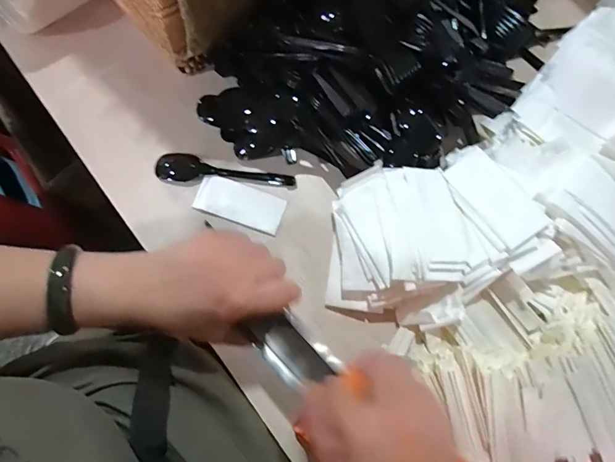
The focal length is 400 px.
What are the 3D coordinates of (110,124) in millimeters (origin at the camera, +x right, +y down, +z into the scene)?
(-223, -121, 455)

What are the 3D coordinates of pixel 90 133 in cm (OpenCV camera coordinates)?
(-24.6, -11.0, 45.3)

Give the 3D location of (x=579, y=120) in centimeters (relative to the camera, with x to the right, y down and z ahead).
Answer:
(26.1, -10.6, 38.5)

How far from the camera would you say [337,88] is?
1.381 ft

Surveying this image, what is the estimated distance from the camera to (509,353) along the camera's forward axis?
373 millimetres

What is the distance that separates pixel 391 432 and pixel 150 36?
0.43 meters

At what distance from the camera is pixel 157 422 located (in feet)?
0.99

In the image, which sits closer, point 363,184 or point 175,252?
point 175,252

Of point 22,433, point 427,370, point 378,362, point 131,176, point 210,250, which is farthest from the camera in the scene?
point 131,176

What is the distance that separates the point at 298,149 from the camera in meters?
0.45

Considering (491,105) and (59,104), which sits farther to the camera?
(59,104)

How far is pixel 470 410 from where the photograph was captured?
370 millimetres

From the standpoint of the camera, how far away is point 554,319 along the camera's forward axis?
1.286 feet

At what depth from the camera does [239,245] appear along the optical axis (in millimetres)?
319

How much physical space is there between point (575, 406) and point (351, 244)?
24.7 cm

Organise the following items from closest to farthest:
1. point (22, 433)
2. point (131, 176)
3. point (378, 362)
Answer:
point (22, 433) < point (378, 362) < point (131, 176)

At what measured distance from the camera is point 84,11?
0.48m

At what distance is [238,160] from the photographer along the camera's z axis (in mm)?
454

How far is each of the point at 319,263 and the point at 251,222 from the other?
8.9 centimetres

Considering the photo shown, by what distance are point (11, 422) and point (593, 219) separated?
44.7cm

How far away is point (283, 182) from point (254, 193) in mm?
35

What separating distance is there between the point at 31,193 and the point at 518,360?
109.2cm
